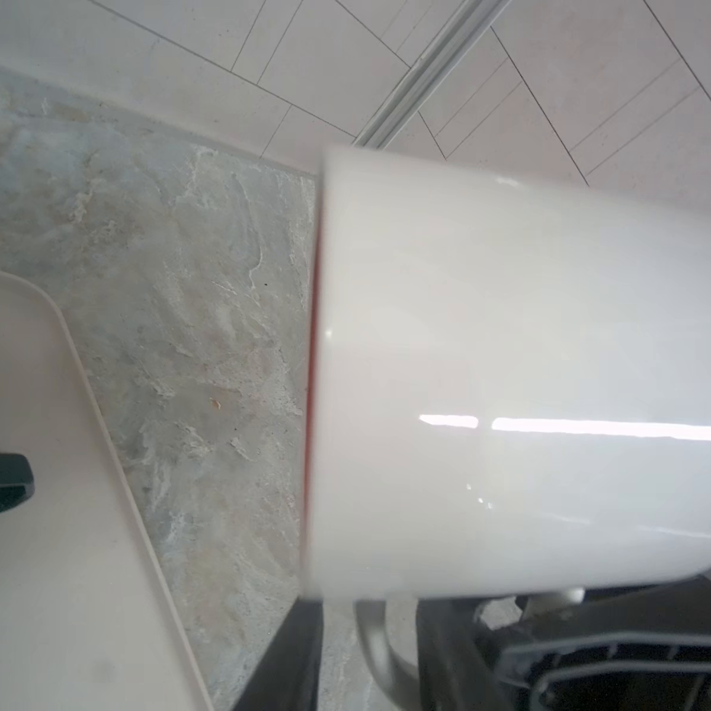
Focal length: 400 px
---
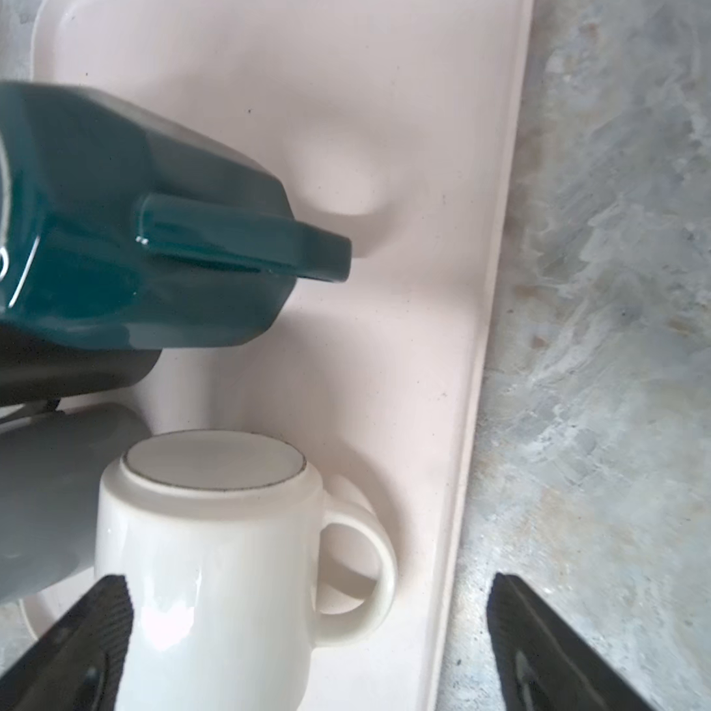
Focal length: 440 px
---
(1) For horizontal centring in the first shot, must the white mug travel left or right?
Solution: Left
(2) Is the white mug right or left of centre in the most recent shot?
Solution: Left
